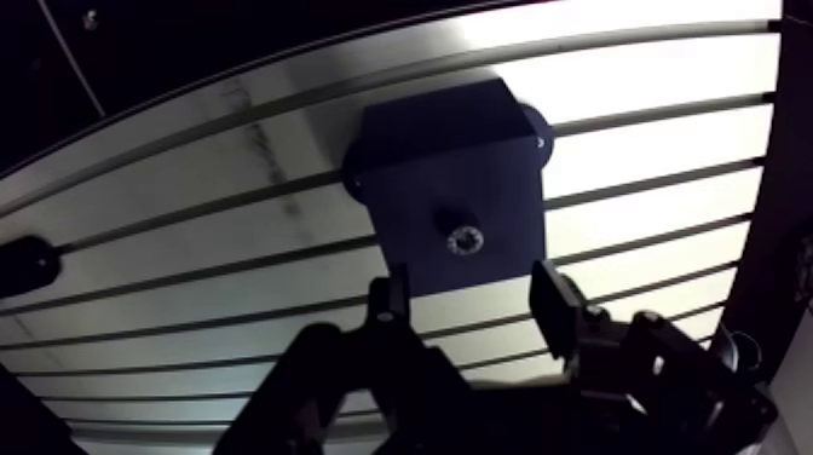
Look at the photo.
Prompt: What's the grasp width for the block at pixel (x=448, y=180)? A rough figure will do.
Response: 3 in

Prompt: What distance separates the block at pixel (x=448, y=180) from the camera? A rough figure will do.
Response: 7 in

